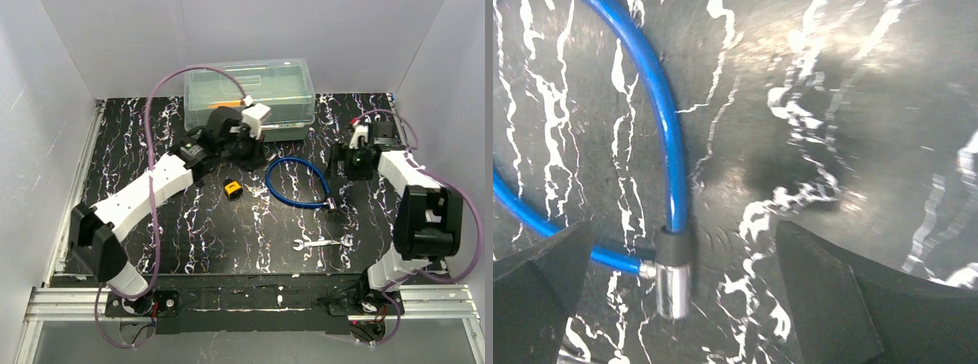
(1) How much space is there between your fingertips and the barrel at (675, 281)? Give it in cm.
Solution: ~8 centimetres
